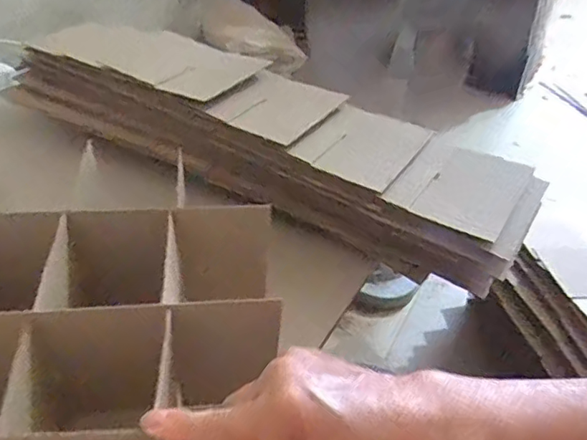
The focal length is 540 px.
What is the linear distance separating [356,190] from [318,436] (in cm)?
33.1

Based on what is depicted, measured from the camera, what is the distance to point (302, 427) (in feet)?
0.847

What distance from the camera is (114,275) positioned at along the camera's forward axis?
18.88 inches

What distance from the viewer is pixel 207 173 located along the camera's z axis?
2.203 feet

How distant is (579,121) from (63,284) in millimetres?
1829

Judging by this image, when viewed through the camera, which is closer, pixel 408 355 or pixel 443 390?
pixel 443 390

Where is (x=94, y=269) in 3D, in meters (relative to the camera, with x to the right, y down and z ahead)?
(-0.176, 0.043, 0.476)

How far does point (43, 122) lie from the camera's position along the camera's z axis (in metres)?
0.761

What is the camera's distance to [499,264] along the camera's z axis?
1.692ft

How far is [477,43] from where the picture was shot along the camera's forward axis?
1609mm

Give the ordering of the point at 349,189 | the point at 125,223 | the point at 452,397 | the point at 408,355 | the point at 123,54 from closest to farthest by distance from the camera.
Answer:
1. the point at 452,397
2. the point at 125,223
3. the point at 349,189
4. the point at 123,54
5. the point at 408,355

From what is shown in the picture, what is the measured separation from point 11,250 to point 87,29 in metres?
0.579

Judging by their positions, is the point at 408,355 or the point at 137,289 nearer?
the point at 137,289

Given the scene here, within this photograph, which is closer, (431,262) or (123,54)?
(431,262)

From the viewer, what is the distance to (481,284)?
0.561 meters

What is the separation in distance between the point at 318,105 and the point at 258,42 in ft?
2.880

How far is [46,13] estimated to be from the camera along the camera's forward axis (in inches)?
38.31

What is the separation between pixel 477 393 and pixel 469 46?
1525 millimetres

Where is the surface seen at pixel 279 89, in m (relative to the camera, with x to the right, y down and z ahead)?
(-0.018, -0.166, 0.684)

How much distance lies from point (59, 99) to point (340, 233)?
0.463 meters

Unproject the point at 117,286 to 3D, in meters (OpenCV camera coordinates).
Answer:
(-0.158, 0.059, 0.481)

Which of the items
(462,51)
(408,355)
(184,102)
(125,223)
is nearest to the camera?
(125,223)

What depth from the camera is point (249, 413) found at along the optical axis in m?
0.262
